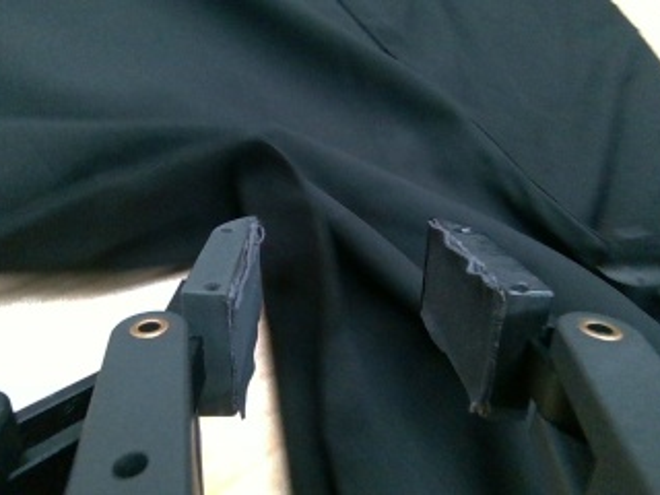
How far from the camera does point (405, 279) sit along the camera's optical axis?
16.2cm

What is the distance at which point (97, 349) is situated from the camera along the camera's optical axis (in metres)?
0.13

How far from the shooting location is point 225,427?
138 mm

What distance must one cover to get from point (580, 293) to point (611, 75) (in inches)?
7.78

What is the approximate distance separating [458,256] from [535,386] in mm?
27

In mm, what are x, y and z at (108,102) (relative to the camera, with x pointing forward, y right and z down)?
(152, -78, -51)

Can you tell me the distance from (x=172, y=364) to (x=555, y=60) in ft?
1.04

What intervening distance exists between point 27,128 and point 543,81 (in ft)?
0.90

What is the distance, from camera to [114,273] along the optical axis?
13.2 cm

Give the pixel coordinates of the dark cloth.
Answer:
(357, 155)

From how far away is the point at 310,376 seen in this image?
0.14 meters

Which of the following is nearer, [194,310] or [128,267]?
[194,310]

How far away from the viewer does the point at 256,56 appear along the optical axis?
0.20 m

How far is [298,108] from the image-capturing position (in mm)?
195

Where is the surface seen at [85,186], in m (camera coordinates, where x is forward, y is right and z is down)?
(0.124, -0.071, -0.018)

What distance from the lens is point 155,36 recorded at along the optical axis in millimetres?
181

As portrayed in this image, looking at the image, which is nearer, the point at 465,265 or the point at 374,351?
the point at 465,265

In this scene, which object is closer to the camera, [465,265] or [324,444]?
[465,265]
